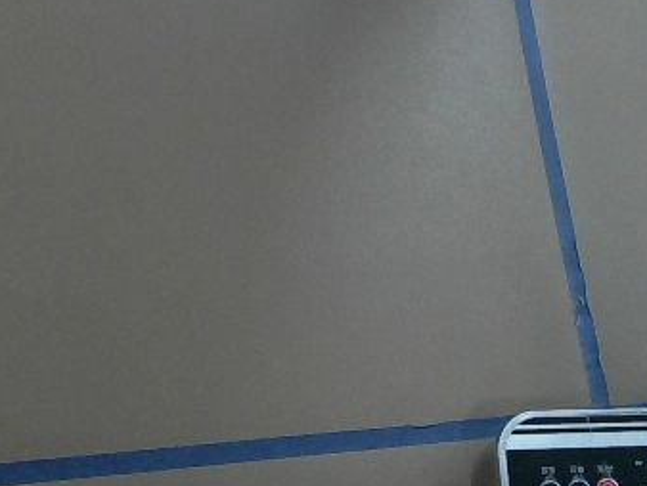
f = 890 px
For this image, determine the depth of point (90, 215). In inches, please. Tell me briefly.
The camera sees point (90, 215) at a depth of 17 inches.

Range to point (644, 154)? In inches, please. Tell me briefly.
In camera coordinates, point (644, 154) has a depth of 20 inches.

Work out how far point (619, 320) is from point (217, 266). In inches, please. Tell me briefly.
The distance from point (619, 320) to point (217, 266) is 8 inches.

